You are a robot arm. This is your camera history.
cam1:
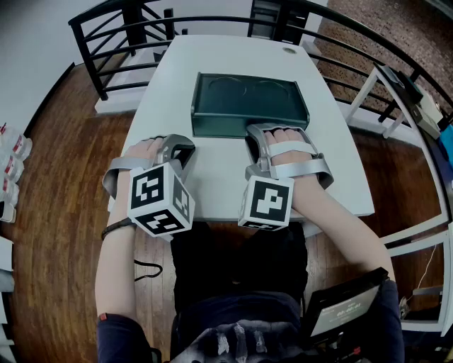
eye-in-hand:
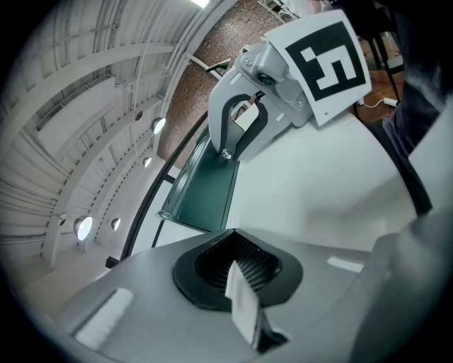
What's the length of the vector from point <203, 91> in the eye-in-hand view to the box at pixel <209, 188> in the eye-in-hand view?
393cm.
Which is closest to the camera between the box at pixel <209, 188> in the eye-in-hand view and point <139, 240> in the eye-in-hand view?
The box at pixel <209, 188> in the eye-in-hand view.
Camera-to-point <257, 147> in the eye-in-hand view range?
14cm.
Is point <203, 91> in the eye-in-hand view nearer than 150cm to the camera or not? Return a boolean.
False
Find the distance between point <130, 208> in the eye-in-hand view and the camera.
306cm.
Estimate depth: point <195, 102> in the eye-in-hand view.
303cm.
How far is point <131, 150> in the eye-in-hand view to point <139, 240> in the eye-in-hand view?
311cm.
